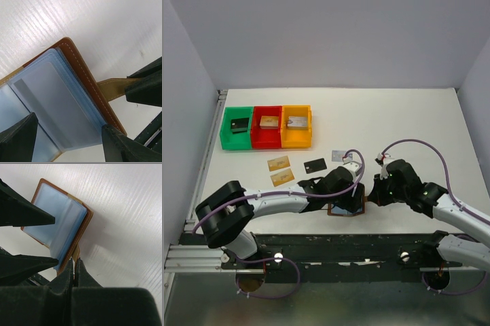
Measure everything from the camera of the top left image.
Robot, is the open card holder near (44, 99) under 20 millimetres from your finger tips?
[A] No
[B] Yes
A
